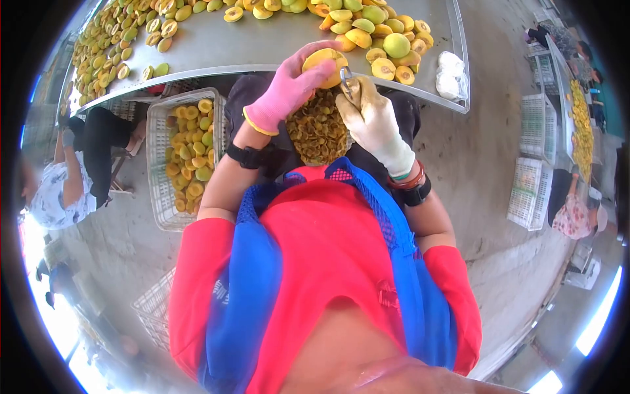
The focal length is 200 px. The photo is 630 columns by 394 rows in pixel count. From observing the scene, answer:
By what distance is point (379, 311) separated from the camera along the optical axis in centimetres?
16.4

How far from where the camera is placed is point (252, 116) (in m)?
0.264

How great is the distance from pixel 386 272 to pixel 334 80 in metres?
0.271

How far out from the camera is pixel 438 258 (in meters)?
0.254

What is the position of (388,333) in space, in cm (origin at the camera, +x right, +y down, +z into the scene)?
(6.0, 12.9, 15.0)

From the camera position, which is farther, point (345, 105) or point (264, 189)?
point (264, 189)

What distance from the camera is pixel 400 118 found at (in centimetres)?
44.4

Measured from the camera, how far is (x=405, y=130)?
44.9 centimetres

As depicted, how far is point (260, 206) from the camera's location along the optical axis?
1.055 ft

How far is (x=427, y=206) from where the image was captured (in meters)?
0.313

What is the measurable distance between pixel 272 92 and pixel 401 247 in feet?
0.842

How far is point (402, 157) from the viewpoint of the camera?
27.7 centimetres

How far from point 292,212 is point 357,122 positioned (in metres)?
0.150

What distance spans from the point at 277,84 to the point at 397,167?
212 mm

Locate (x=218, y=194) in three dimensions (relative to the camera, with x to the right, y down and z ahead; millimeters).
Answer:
(-176, -2, 303)

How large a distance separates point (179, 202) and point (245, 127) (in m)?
0.707

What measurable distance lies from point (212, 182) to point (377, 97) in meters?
0.288

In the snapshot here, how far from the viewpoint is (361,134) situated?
26.4cm

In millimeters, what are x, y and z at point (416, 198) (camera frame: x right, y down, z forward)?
(153, 6, 306)
